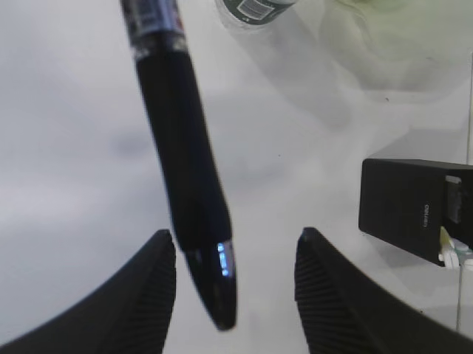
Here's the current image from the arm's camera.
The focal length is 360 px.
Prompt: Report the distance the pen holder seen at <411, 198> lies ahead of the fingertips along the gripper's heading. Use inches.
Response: The approach depth from the fingertips to the pen holder seen at <411, 198> is about 6.3 in.

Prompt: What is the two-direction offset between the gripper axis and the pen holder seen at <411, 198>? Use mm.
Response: To line the gripper up with the pen holder seen at <411, 198> in its own frame, it should move 150 mm to the right and 80 mm down.

